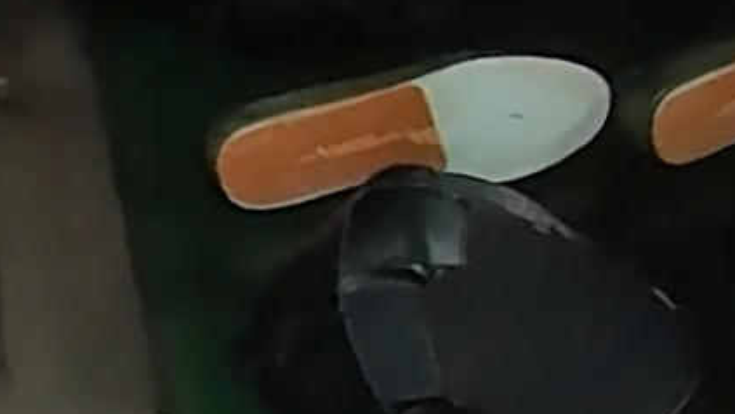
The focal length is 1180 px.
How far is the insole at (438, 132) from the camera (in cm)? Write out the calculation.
Endpoints: (214, 152), (611, 104)
True size ≈ 25.1 cm
Size in the image = √((611 - 214)² + (152 - 104)²) = 400 px
Depth = focal length × true size / size in the image = 1180 × 25.1 / 400 = 74.0 cm
